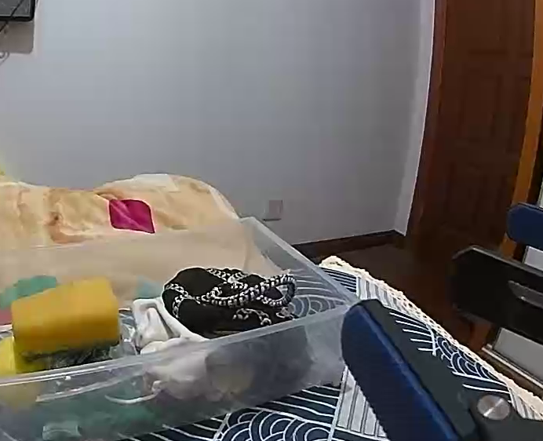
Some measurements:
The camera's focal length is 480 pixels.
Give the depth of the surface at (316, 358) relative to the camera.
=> Maybe 0.34 metres.
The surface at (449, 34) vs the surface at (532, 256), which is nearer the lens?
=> The surface at (532, 256), I think.
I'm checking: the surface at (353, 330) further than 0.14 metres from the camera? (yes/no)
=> no
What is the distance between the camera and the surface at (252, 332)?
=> I'd say 0.29 metres.
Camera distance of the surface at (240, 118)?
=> 1.90 metres, roughly.
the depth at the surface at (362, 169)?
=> Close to 2.40 metres.
